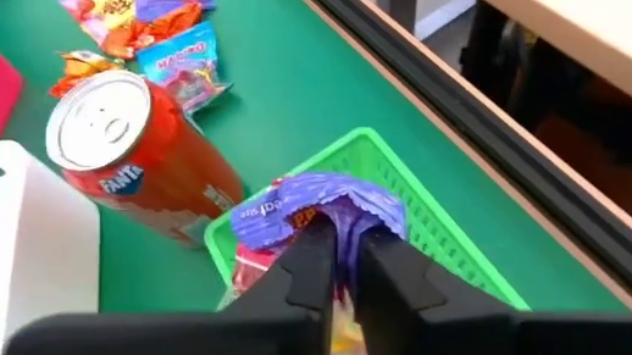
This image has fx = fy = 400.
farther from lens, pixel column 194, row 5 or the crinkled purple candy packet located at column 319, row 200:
Pixel column 194, row 5
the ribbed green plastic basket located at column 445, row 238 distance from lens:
202 mm
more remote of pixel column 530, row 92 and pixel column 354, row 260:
Pixel column 530, row 92
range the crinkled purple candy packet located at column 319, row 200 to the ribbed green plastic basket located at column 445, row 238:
124 mm
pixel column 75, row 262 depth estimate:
251 mm
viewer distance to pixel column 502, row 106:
805 mm
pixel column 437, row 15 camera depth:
1294 mm
